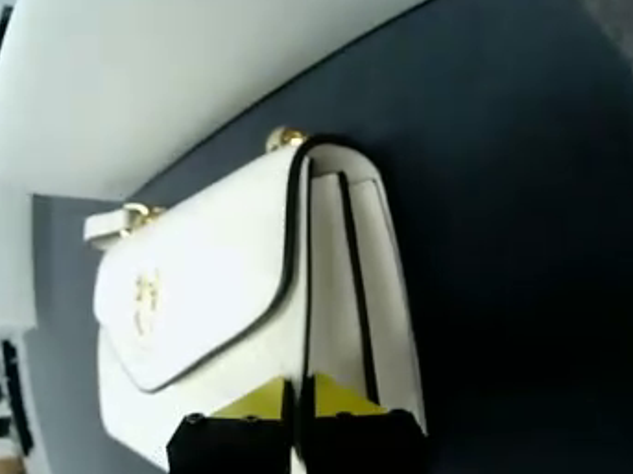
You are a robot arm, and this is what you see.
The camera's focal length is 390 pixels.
i need the depth for the spot at (15,72)
1) 9.0 cm 2) 13.9 cm 3) 21.5 cm 4) 5.8 cm
2
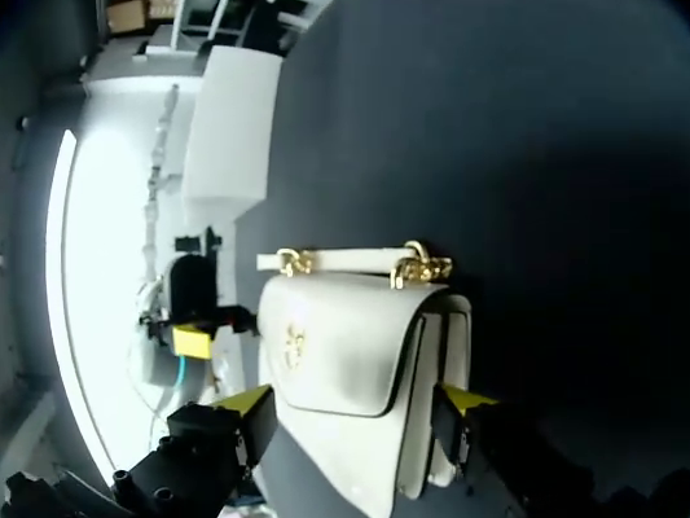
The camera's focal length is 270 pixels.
i need the depth for the spot at (417,57)
1) 16.2 cm 2) 7.7 cm
1
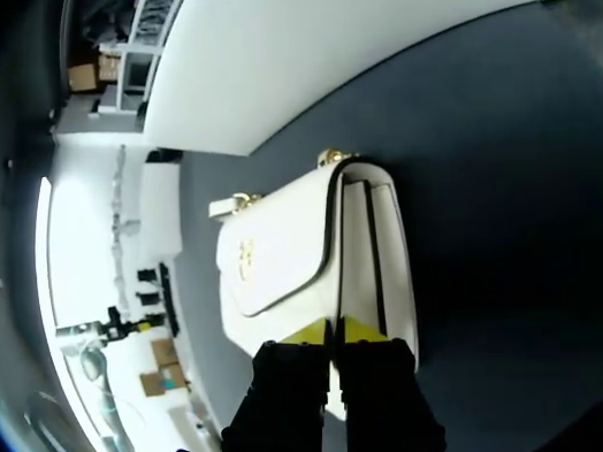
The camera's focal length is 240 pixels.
i need the depth for the spot at (210,411)
1) 45.1 cm 2) 88.5 cm
2
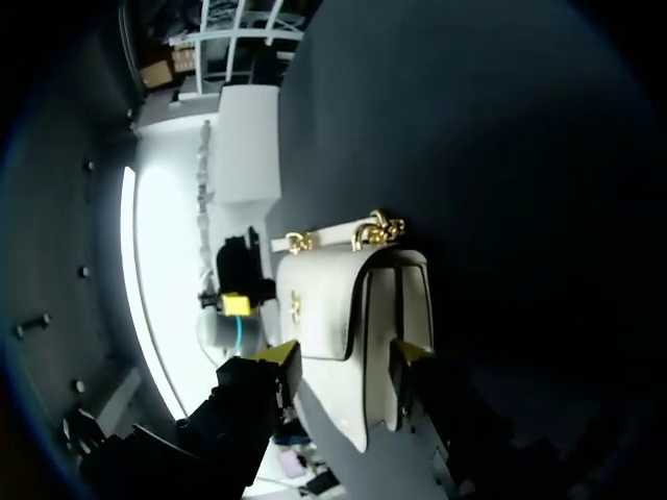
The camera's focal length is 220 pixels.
i need the depth for the spot at (418,120)
1) 2.5 cm 2) 11.1 cm 3) 23.1 cm 4) 5.3 cm
2
